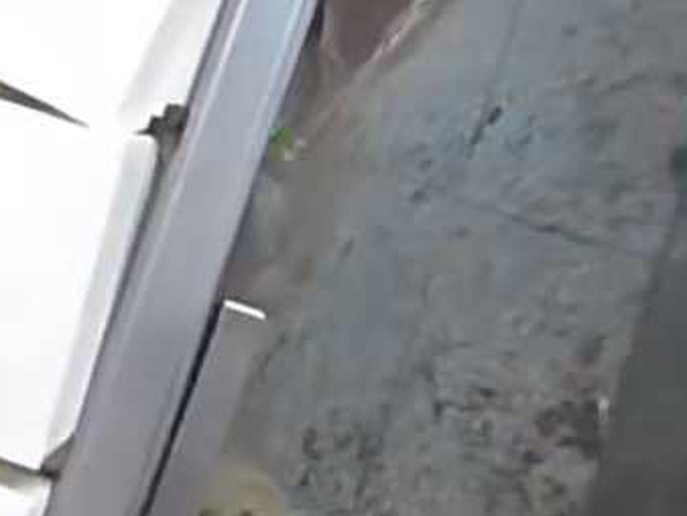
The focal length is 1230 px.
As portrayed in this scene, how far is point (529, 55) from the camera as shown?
5.039 feet

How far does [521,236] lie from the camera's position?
5.010 feet

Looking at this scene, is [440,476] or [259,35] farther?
[440,476]

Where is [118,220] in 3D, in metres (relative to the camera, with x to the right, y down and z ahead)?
(-0.084, -0.014, 0.456)

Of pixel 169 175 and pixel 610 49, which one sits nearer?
pixel 169 175

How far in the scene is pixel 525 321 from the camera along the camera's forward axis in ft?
4.995

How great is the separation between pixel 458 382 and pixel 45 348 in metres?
1.122

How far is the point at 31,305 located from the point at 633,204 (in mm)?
1202

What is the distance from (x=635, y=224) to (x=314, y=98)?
0.891 metres

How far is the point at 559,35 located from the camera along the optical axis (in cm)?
153.3

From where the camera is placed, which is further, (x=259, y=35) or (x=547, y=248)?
(x=547, y=248)

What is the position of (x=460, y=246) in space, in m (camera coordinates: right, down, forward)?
(0.138, -0.013, 1.510)

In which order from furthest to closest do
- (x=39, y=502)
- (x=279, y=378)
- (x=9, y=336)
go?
(x=279, y=378) > (x=39, y=502) > (x=9, y=336)

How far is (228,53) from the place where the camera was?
47.9 centimetres

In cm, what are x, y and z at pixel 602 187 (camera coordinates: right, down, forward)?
(30.8, -8.4, 153.9)

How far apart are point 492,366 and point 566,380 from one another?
8.9 centimetres

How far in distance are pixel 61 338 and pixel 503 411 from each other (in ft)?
3.744

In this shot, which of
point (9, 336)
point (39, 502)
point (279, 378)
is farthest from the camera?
point (279, 378)

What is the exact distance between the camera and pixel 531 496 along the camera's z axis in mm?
1506

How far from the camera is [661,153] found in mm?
1583

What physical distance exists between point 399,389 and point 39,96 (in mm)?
1101

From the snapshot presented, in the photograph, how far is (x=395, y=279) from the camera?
1.497m

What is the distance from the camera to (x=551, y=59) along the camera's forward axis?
1540 mm
